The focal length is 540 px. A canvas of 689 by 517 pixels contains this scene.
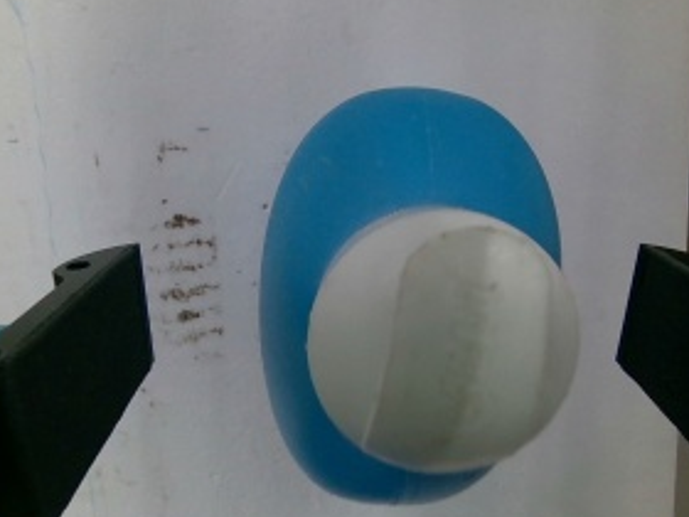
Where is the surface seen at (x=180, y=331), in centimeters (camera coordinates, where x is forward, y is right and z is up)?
(25.7, -7.9, -3.5)

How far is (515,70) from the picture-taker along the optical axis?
0.791 feet

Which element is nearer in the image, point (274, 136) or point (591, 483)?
point (274, 136)

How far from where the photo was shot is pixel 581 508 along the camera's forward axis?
0.275m

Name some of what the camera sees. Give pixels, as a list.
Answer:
- white cap (444,336)
- blue bottle (407,171)

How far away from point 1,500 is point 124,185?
200 mm

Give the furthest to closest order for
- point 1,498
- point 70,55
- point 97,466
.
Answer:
1. point 97,466
2. point 70,55
3. point 1,498

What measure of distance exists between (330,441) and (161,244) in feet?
0.595

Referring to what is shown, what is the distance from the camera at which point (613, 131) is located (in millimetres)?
246

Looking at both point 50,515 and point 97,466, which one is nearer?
point 50,515

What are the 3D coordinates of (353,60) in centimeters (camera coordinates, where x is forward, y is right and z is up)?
(23.9, 0.4, 8.9)

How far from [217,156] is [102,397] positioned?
0.576 ft

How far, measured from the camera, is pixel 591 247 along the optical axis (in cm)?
25.4

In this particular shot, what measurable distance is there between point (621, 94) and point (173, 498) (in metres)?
0.291

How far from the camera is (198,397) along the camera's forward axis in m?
0.262

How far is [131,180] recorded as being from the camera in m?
0.246

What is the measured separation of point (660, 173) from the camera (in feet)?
0.816

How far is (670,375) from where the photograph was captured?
90 mm
